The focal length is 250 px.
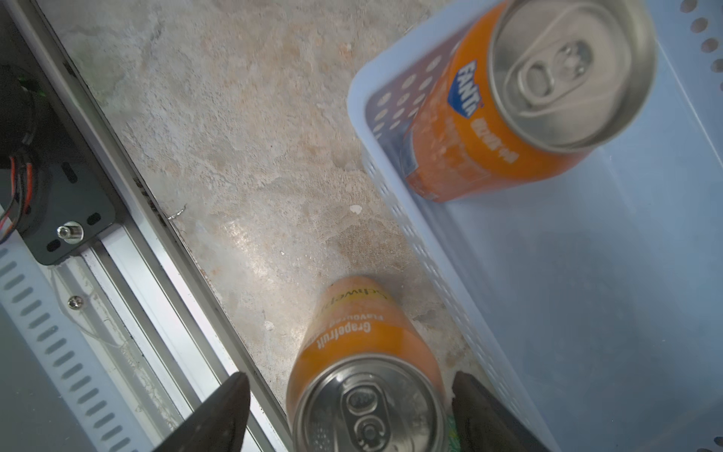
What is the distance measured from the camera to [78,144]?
189 mm

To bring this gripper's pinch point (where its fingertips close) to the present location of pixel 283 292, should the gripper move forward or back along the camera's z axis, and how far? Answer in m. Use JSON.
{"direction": "forward", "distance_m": 0.108}

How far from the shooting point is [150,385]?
0.654 ft

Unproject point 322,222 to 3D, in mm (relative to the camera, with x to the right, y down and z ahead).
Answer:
(-22, -13, 200)

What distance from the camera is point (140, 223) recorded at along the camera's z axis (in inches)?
7.84

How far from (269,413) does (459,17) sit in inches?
10.47

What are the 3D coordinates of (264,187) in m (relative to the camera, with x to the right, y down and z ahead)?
(-0.067, -0.038, 0.200)

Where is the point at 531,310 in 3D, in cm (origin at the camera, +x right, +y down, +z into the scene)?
(14.4, 5.2, 20.1)

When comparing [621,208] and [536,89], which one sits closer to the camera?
[536,89]

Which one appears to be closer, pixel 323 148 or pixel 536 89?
pixel 536 89

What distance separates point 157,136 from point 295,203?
118 millimetres

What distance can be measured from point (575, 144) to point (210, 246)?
0.732 feet

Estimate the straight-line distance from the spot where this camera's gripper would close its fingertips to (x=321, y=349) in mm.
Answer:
16

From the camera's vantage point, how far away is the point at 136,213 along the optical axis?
19.8 cm

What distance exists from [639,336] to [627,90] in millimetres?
218

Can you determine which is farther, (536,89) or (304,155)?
(304,155)

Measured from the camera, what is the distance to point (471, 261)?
19.9 cm

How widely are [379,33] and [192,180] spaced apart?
0.180 metres

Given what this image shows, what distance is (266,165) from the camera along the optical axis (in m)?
0.199

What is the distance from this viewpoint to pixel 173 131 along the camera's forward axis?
0.198 metres

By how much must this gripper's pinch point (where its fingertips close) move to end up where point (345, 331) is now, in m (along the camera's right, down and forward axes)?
(-0.003, -0.016, 0.006)

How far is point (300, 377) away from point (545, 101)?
125mm

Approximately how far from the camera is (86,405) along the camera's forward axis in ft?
0.659

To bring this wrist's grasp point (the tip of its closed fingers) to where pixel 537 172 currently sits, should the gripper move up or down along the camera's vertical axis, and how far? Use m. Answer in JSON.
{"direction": "up", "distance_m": 0.075}

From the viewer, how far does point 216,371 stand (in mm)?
204
